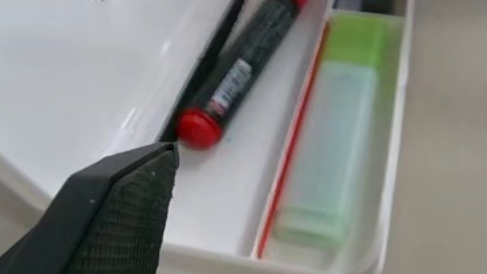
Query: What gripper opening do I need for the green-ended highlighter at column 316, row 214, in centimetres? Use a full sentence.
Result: In reality, the green-ended highlighter at column 316, row 214 is 2.7 centimetres wide.
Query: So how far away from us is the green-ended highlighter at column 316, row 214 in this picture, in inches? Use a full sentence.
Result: The green-ended highlighter at column 316, row 214 has a depth from the camera of 7.1 inches.
